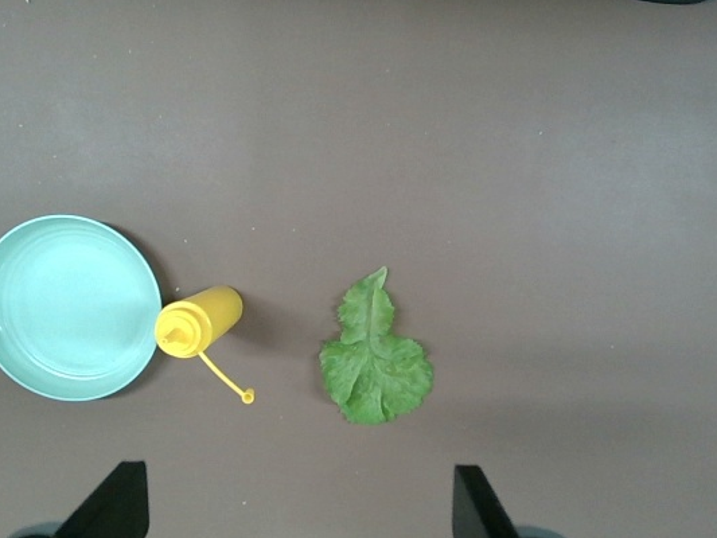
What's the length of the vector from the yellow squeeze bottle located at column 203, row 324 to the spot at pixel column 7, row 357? roughly 28.3cm
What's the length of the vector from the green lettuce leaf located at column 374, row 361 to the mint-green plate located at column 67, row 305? roughly 33.7cm
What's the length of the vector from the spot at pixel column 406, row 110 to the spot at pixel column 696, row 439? roughly 48.3cm
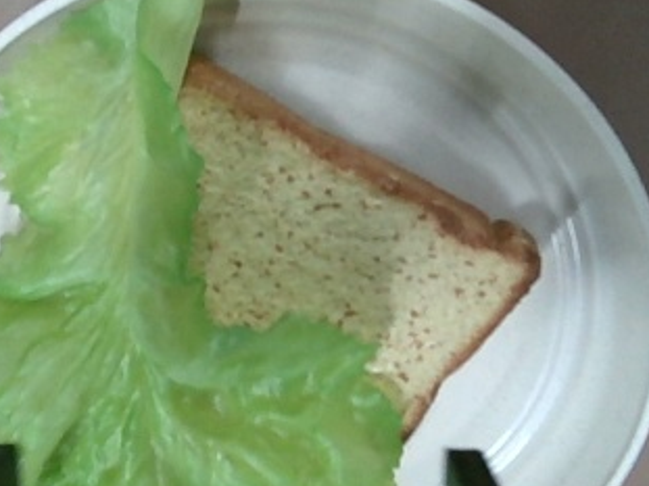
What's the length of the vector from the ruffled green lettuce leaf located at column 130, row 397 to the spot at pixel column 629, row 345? roughly 12.6cm
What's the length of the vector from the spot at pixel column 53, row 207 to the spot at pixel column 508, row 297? roughly 11.4cm
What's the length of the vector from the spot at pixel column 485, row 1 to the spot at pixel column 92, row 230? roughly 11.0cm
